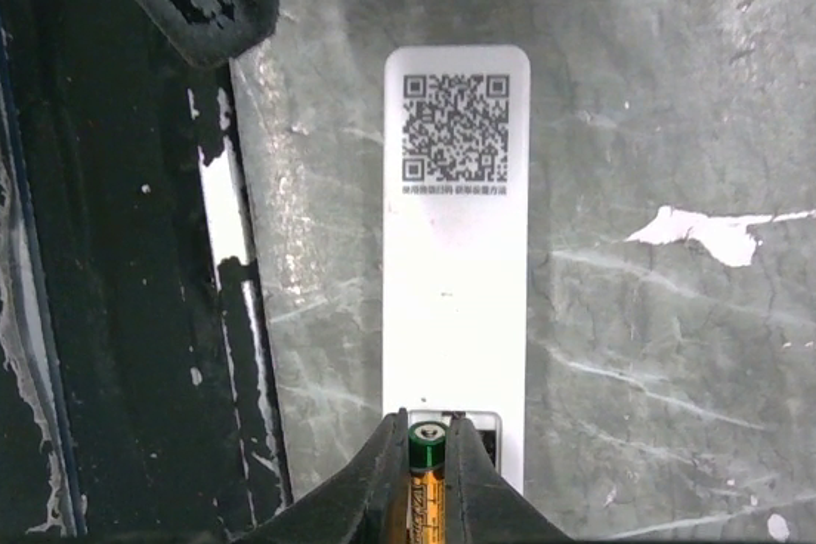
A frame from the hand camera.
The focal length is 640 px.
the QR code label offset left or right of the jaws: 0.006 m right
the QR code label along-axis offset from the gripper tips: 0.060 m
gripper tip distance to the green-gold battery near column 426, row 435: 0.005 m
